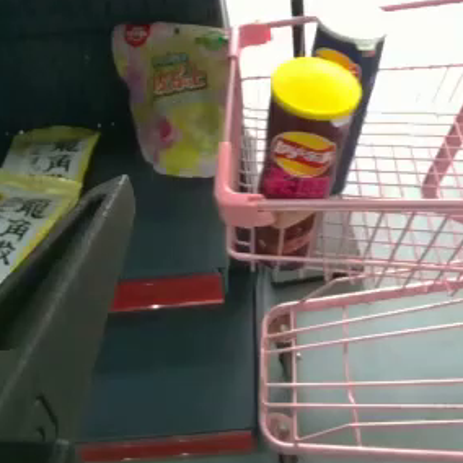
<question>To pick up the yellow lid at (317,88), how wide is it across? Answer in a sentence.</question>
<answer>The true width of the yellow lid at (317,88) is 67 mm.</answer>
